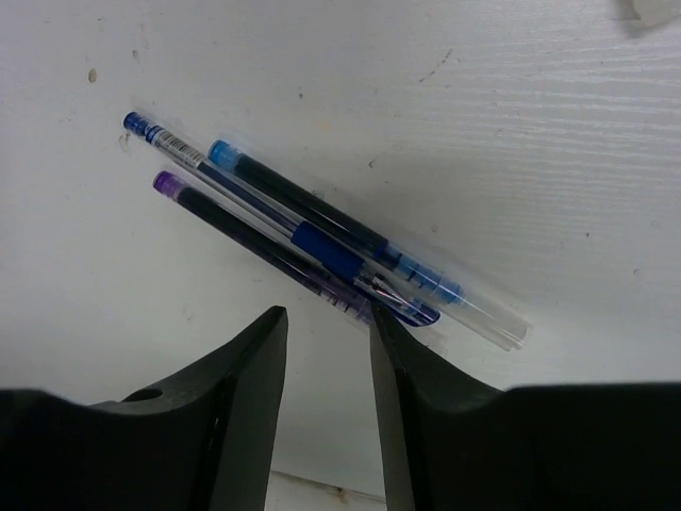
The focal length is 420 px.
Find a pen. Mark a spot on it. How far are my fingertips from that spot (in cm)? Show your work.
Where the fingertips would meet: pixel (327, 313), depth ≈ 14.9 cm
Pen: pixel (342, 261), depth ≈ 16.5 cm
Forward = object depth - fingertip depth = 16.5 - 14.9 = 1.6 cm
Right of the fingertips ≈ 0.5 cm
Down from the fingertips ≈ -1.8 cm
Distance = √(forward² + right² + down²) = √(1.6² + 0.5² + (-1.8)²) = 2.5 cm
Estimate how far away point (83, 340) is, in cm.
24.1
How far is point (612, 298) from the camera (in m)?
0.15
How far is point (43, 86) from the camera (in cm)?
18.3
